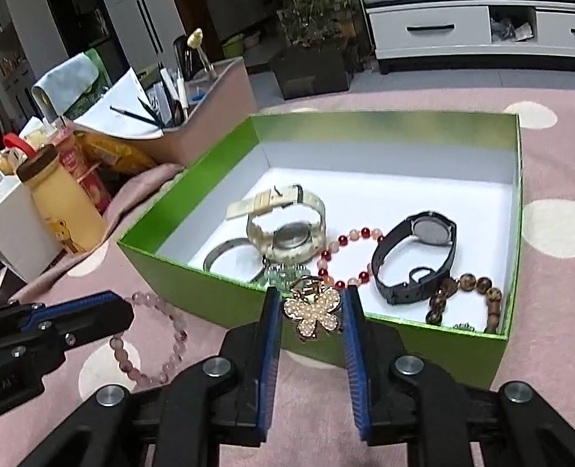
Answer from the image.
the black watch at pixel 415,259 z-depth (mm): 259
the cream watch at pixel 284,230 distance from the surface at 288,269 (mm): 39
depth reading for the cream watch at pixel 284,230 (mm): 306
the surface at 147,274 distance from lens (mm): 278
